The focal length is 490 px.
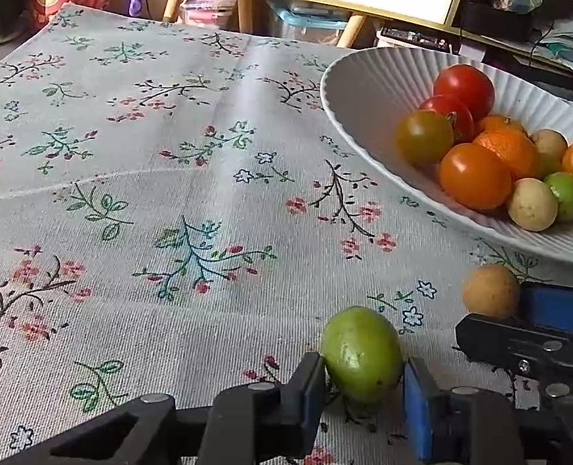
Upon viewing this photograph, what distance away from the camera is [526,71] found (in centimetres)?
109.8

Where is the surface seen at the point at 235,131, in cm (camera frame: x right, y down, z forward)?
(-2.8, -5.5, 26.5)

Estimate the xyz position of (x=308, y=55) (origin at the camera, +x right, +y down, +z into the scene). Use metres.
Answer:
(0.014, -0.139, 0.367)

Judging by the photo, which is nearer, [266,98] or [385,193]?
[385,193]

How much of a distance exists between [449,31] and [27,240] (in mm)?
1124

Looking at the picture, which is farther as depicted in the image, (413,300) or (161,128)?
(161,128)

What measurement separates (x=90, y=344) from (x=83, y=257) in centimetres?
4.3

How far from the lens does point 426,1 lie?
3.361ft

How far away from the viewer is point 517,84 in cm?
31.1

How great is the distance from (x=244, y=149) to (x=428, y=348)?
13.7 cm

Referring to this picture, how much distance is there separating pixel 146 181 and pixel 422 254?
133 mm

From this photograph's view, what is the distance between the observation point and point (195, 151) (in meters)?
0.251

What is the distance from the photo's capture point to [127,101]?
277 mm

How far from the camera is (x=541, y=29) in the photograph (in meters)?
1.058

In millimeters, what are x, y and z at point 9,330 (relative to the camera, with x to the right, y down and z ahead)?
(-103, 34, 156)

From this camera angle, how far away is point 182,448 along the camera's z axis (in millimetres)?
93

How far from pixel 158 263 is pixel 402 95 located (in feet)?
0.590

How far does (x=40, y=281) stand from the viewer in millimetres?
174

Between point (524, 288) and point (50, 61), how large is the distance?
1.095 ft

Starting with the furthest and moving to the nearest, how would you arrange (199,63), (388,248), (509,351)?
(199,63), (388,248), (509,351)

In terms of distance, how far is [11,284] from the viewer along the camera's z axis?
170 millimetres

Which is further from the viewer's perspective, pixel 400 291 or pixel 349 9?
pixel 349 9

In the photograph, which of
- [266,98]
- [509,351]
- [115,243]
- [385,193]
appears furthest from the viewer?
[266,98]
